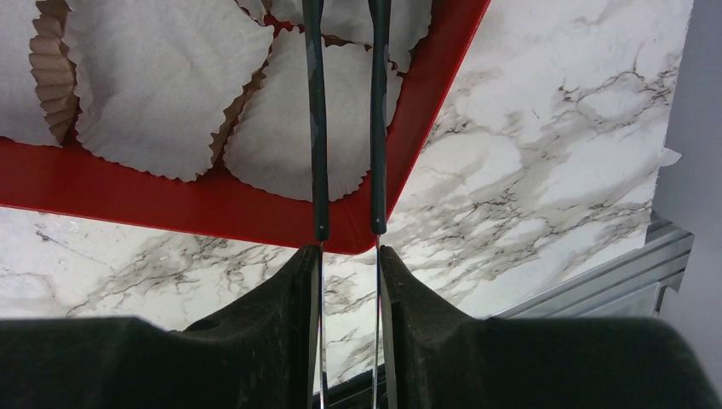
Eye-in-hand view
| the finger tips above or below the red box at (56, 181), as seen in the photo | below |
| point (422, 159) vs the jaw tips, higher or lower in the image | higher |
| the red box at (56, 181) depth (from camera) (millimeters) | 141 |
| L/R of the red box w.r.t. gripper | left |
